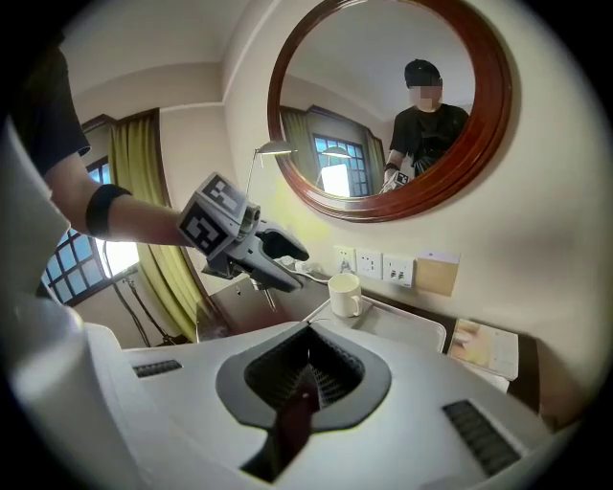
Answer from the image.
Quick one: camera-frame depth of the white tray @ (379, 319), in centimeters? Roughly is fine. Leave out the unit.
33
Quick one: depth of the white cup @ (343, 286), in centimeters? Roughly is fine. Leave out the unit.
35
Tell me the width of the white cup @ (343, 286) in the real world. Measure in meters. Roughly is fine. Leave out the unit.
0.07
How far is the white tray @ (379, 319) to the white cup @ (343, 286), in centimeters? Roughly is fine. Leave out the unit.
13
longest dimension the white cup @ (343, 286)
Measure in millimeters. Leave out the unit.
118
